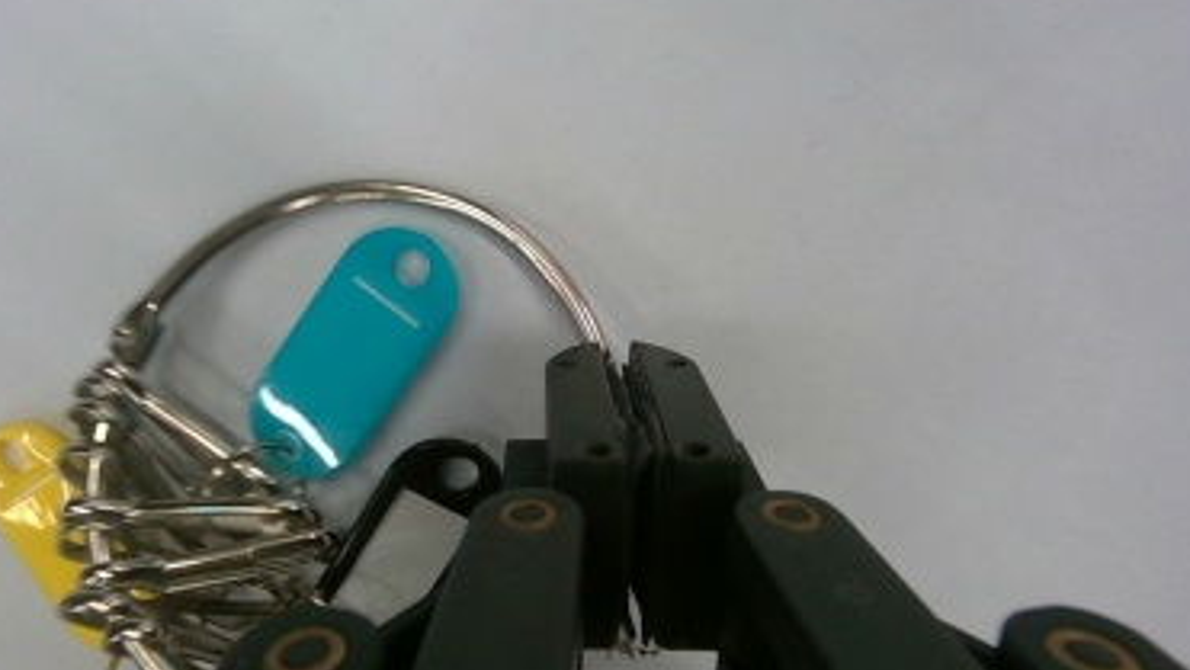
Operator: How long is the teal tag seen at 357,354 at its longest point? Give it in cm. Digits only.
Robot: 4.6
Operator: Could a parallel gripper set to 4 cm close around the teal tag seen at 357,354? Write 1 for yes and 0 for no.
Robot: 1
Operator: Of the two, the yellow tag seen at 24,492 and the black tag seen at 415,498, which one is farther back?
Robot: yellow tag
